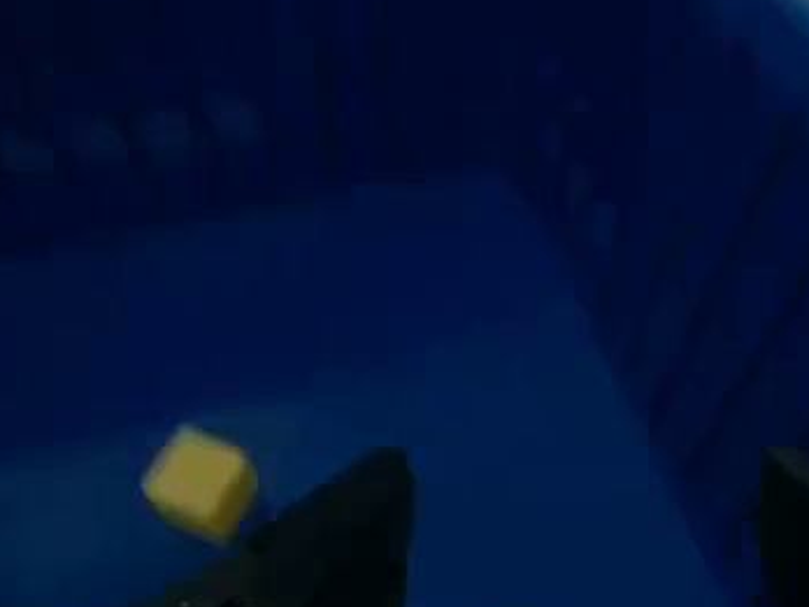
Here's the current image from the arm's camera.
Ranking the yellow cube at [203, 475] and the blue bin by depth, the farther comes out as the blue bin.
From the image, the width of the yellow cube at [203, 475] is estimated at 1.6 in.
